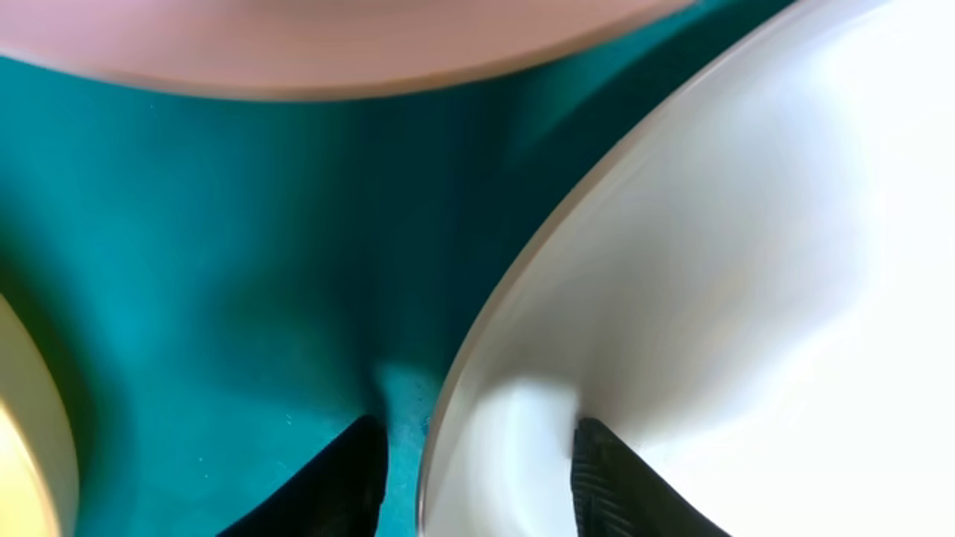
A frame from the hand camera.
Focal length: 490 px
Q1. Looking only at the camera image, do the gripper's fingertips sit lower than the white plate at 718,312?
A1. yes

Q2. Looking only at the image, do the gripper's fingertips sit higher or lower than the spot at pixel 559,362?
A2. lower

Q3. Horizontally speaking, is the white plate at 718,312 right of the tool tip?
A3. yes

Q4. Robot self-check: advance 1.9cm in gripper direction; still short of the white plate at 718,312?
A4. no

